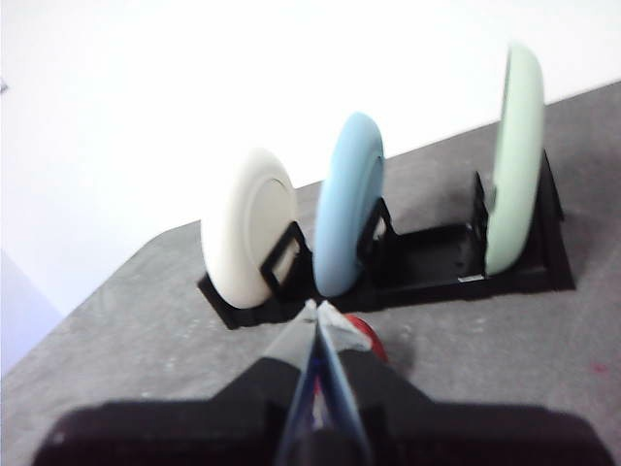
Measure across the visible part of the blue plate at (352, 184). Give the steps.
Physical size ≈ 17.6 cm
Edges: (323, 294), (371, 119)
Size in the image = sqrt((371 - 323)^2 + (294 - 119)^2) = 181 px
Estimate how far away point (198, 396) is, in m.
0.483
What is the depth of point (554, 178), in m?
0.519
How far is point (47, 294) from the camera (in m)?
1.300
